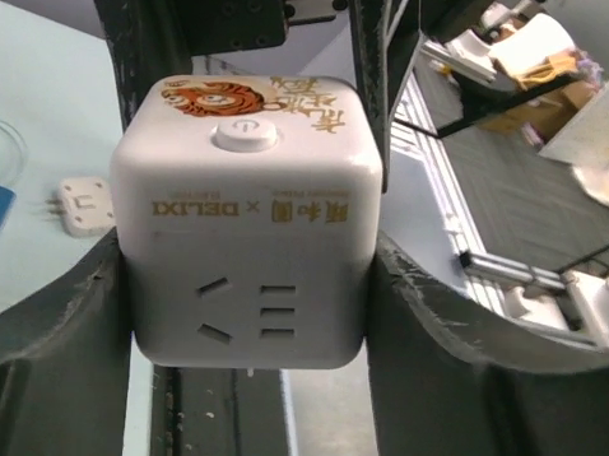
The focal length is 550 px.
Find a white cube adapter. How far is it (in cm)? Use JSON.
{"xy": [246, 167], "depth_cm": 10.8}
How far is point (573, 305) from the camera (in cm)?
99.0
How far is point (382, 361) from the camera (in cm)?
11.4
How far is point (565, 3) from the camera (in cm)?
97.8
